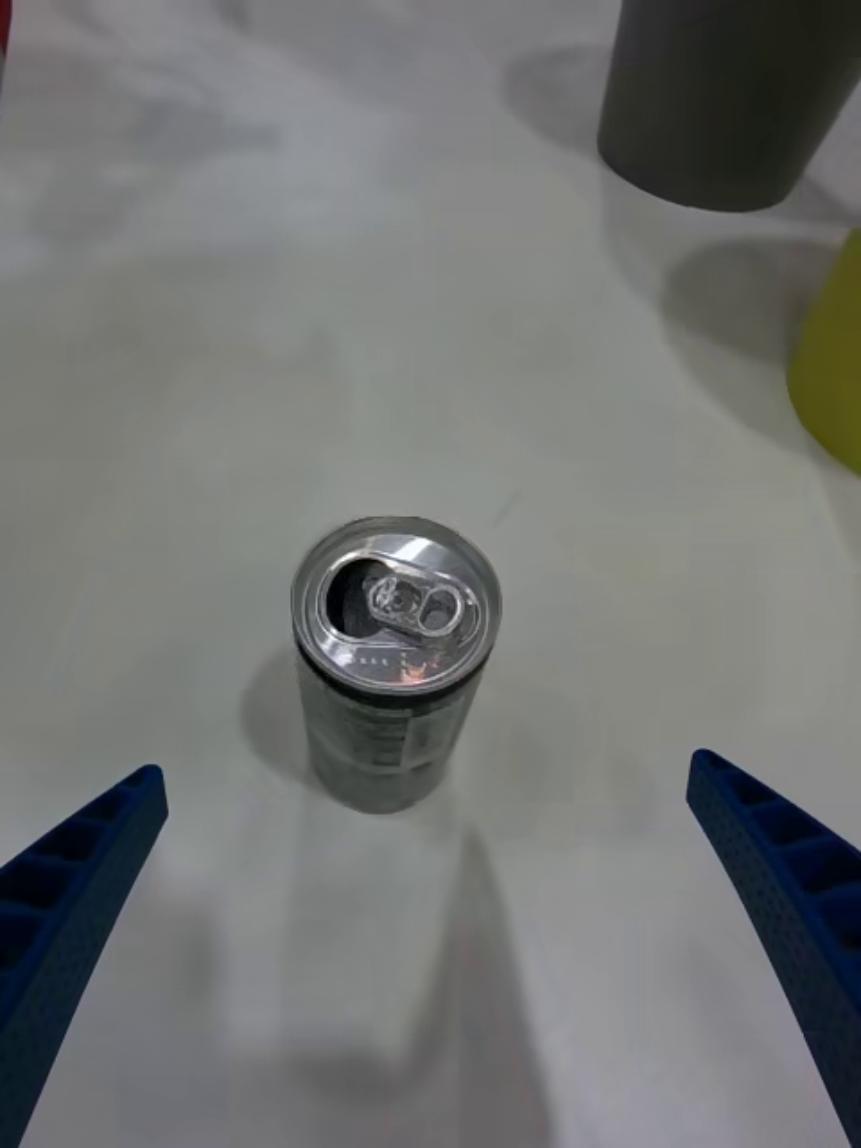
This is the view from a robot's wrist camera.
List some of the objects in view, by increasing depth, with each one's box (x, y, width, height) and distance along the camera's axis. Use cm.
- silver soda can: [292, 517, 208, 296]; 17.1 cm
- dark gray cup: [597, 0, 264, 212]; 44.5 cm

